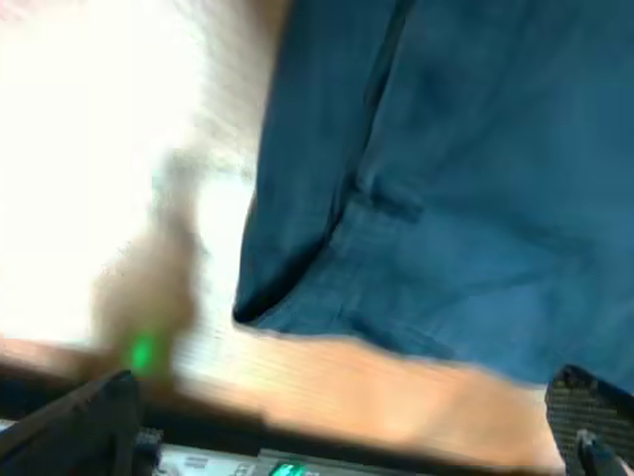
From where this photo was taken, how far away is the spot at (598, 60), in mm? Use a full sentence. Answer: The z-distance from the camera to the spot at (598, 60) is 177 mm.
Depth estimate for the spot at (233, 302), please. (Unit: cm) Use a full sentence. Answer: The depth of the spot at (233, 302) is 25.0 cm.
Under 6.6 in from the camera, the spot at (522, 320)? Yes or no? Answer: No.
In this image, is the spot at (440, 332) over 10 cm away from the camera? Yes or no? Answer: Yes.
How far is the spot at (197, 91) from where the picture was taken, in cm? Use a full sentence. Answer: The estimated depth of the spot at (197, 91) from the camera is 17.3 cm.
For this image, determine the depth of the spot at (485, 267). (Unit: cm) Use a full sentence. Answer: The camera is separated from the spot at (485, 267) by 25.1 cm.
